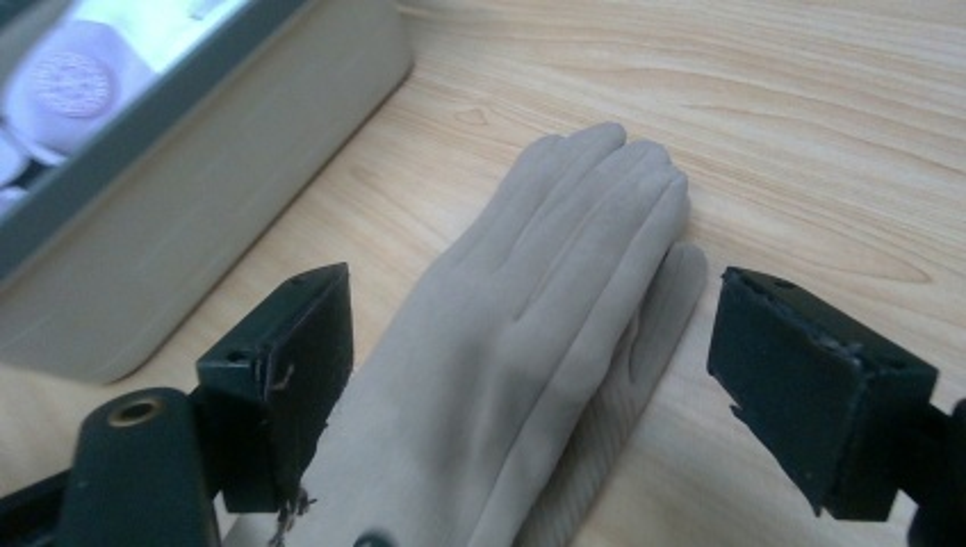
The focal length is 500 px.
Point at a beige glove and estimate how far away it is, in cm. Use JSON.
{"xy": [470, 390], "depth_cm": 15.3}
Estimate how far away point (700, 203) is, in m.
0.202
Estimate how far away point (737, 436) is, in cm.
15.7
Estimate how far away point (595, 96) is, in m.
0.247
